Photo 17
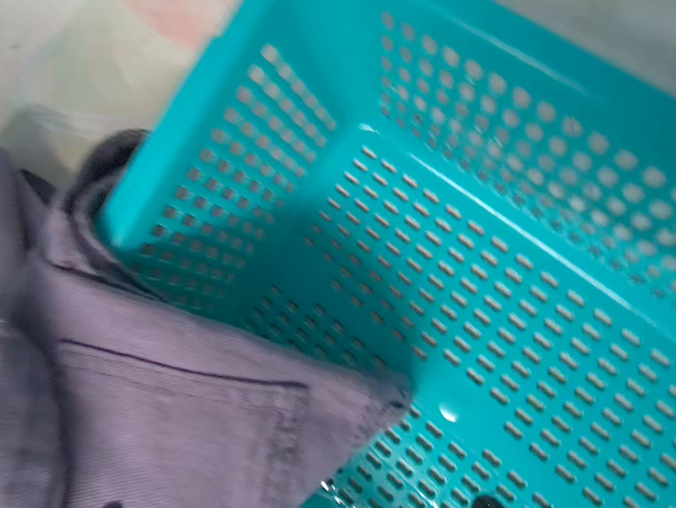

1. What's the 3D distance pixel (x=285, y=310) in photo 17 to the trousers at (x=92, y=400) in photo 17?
about 13.0 centimeters
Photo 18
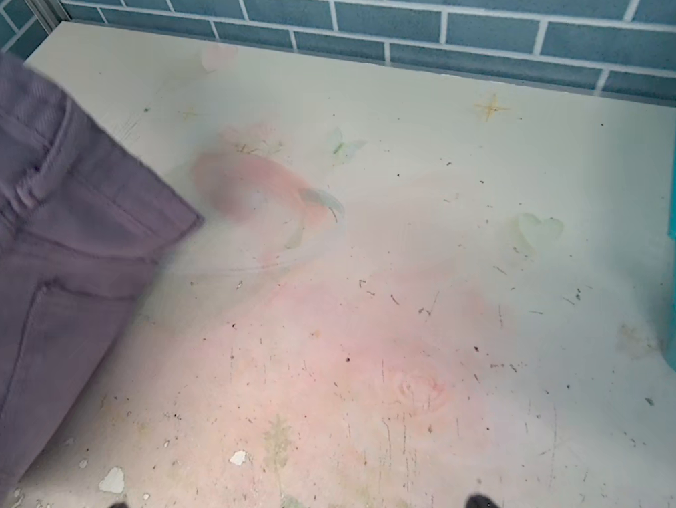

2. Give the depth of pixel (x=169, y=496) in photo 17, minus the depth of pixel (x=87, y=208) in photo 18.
-10.3 centimeters
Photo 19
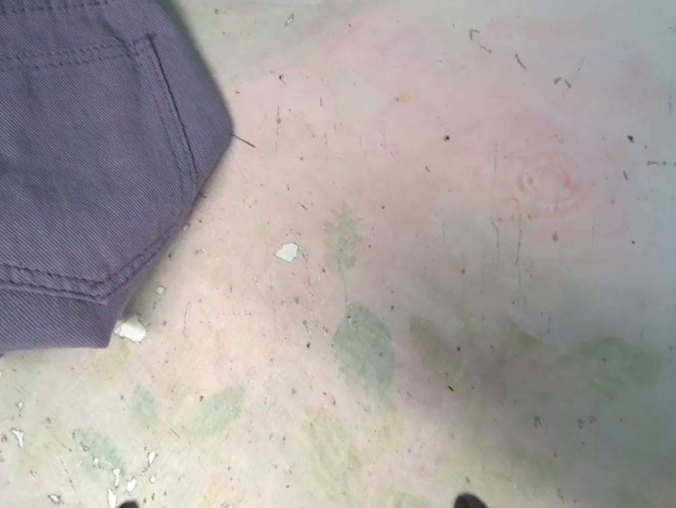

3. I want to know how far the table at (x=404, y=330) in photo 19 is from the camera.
about 23.9 centimeters
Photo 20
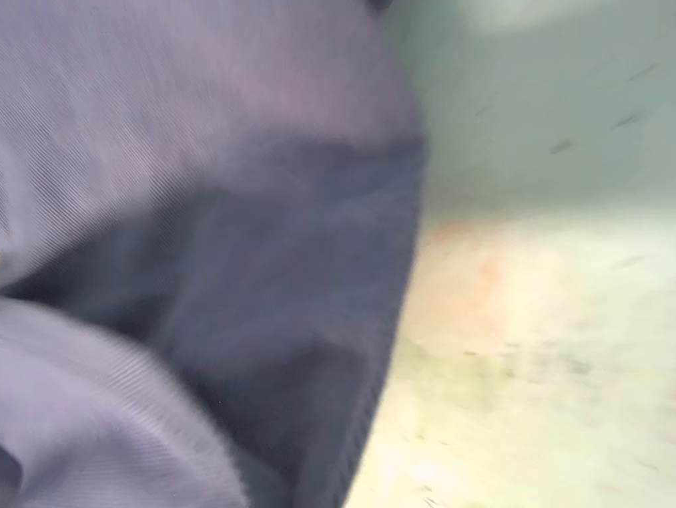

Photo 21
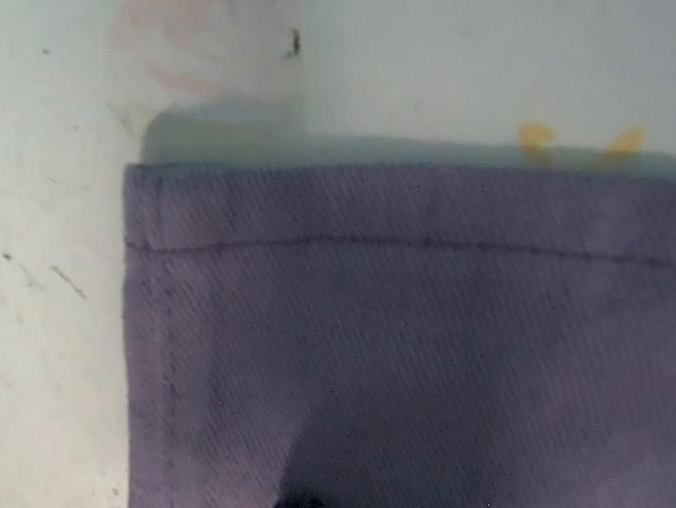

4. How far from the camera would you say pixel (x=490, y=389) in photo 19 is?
about 23.3 centimeters
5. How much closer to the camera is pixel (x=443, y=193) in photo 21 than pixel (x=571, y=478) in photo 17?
17.5 centimeters
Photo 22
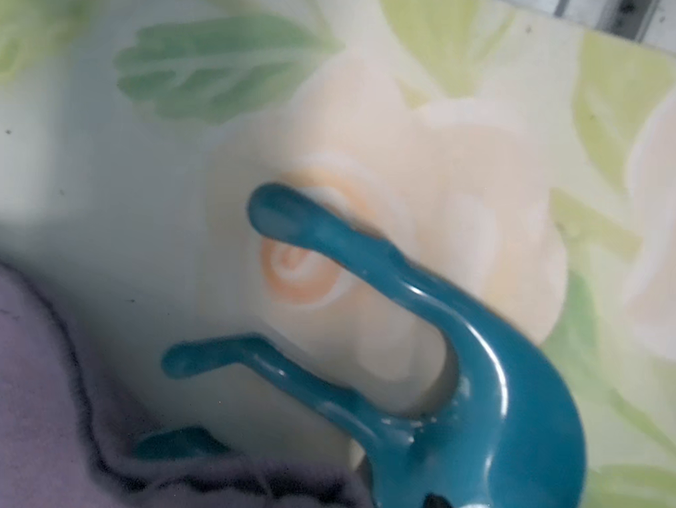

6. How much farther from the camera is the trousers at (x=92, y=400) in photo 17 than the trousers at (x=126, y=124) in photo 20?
3.7 centimeters
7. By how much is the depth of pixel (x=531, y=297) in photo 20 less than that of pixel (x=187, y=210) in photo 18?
18.9 centimeters
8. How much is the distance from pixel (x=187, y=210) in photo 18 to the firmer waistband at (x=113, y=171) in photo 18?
about 7.7 centimeters
